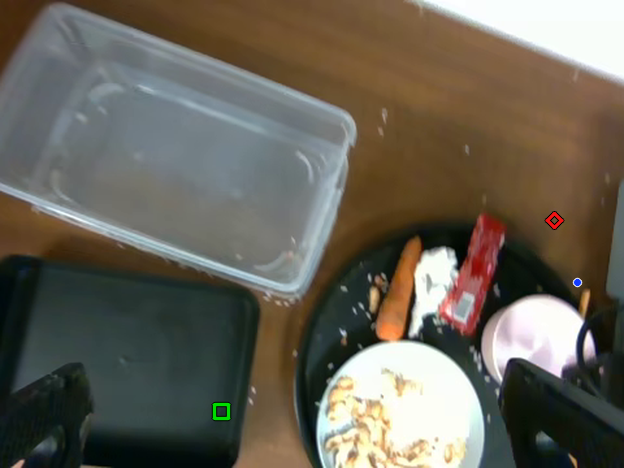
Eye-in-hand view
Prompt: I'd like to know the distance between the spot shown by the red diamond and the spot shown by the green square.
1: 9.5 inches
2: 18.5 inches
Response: 2

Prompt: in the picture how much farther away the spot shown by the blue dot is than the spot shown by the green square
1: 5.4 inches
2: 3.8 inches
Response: 2

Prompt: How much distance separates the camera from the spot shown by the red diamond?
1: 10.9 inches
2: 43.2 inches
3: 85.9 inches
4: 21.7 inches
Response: 4

